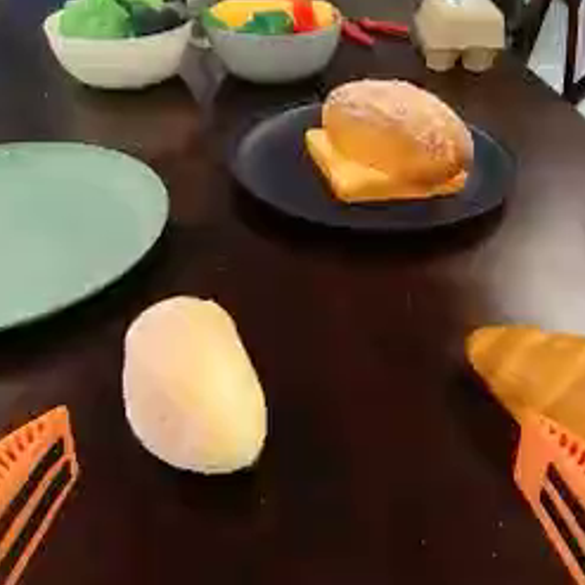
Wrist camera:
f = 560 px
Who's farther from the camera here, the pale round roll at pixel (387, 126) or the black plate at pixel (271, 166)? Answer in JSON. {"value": "black plate"}
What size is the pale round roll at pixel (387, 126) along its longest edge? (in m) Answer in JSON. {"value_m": 0.126}
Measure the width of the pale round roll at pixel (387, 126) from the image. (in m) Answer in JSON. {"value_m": 0.067}
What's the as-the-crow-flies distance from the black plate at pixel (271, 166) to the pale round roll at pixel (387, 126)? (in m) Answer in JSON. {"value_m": 0.114}
